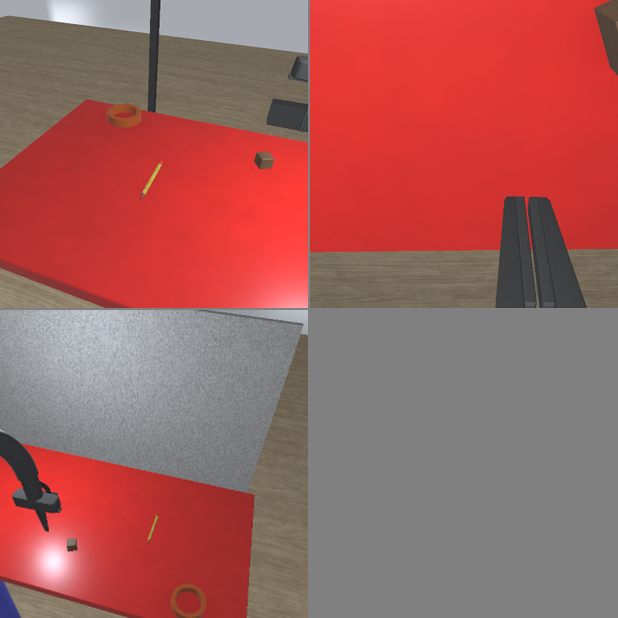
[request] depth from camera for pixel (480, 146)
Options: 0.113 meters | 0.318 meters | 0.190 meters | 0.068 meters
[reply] 0.190 meters
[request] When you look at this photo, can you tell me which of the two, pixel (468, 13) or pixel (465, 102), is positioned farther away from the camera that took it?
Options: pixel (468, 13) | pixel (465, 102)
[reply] pixel (465, 102)
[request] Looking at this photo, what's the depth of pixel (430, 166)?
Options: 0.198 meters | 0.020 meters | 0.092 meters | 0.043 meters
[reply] 0.198 meters
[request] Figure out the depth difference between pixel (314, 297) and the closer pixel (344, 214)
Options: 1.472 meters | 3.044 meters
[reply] 1.472 meters
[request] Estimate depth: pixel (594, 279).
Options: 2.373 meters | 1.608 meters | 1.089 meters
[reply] 1.608 meters
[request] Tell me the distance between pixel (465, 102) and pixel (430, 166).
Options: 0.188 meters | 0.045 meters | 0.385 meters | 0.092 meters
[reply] 0.045 meters
